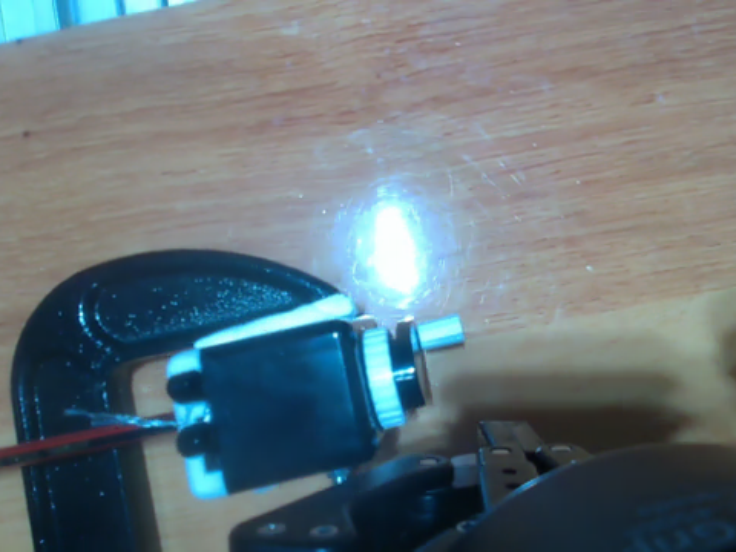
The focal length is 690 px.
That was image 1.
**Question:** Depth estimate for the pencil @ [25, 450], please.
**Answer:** ~9.5in.

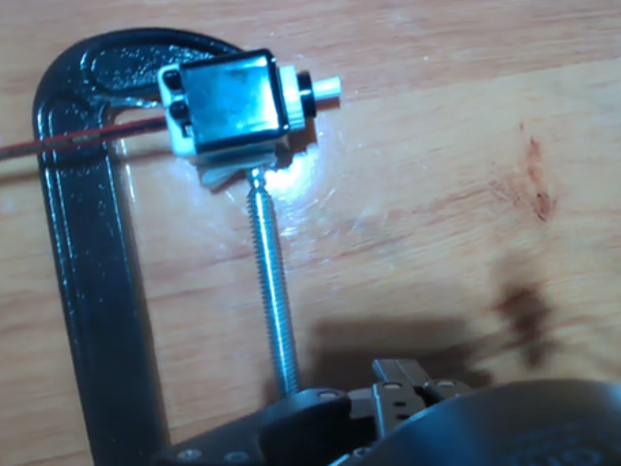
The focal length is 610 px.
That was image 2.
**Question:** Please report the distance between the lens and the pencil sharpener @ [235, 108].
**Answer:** ~11.7in.

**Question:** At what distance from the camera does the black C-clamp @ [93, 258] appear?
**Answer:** ~14.3in.

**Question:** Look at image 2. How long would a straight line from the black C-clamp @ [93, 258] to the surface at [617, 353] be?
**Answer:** ~12.8in.

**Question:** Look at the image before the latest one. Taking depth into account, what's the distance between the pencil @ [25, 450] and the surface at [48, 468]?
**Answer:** ~1.8in.

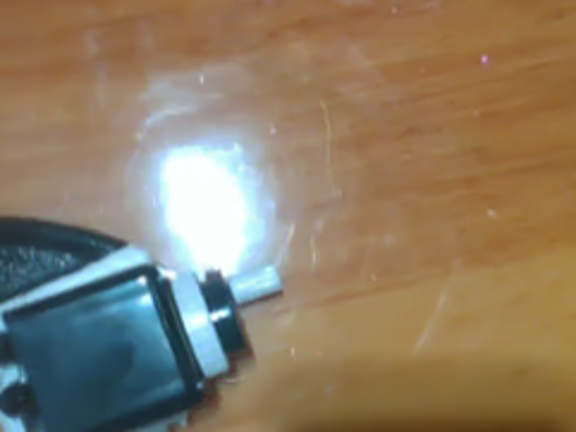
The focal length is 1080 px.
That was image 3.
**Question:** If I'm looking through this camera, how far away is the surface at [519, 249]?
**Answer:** ~15.2in.

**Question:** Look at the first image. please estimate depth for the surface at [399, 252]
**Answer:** ~11.4in.

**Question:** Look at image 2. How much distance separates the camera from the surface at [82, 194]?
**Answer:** ~14.3in.

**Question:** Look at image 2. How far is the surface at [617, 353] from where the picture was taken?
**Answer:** ~15.3in.

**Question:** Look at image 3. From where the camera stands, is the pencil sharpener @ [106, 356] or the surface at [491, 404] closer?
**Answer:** The pencil sharpener @ [106, 356].

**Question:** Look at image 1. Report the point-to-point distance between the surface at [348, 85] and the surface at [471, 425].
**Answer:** ~6.0in.

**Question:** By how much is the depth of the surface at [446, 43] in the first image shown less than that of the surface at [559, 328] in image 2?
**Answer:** 3.7in.

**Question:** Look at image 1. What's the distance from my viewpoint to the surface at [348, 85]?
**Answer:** ~11.6in.

